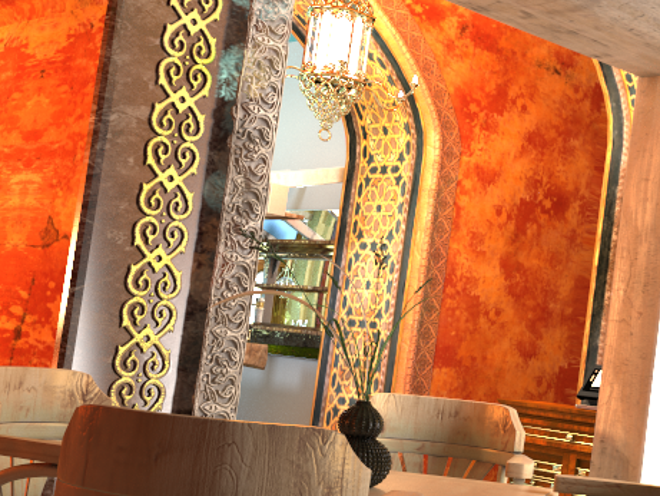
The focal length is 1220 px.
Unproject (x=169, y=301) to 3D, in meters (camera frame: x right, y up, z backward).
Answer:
(-0.65, -0.24, -5.59)

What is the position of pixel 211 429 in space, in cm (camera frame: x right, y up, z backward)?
(-21, -35, -248)

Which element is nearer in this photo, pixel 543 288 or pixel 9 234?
pixel 9 234

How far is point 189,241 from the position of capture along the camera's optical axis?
223 inches

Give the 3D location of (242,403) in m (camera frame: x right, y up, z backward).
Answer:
(-0.82, -1.63, -13.33)

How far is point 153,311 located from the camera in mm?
5553

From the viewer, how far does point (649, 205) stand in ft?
14.5

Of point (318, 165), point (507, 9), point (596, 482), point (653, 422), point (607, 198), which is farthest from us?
point (318, 165)

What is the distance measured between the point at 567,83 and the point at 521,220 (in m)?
1.43

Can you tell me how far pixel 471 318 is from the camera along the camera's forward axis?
10.9m

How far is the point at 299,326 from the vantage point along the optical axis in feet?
41.4

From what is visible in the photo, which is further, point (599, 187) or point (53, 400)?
point (599, 187)

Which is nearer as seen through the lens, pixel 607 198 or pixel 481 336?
pixel 607 198

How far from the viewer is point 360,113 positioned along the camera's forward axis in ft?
36.9

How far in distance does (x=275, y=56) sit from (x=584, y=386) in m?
3.79

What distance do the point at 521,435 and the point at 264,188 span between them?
194 cm

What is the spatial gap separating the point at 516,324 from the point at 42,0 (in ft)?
20.8

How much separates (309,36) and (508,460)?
18.1 feet

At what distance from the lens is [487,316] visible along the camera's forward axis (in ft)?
36.2

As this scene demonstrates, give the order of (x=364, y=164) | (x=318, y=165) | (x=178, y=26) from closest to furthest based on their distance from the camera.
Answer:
(x=178, y=26) < (x=364, y=164) < (x=318, y=165)

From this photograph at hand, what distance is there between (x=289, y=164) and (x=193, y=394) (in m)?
7.87

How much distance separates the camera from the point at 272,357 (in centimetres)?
1302

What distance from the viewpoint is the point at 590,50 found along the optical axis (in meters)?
4.30
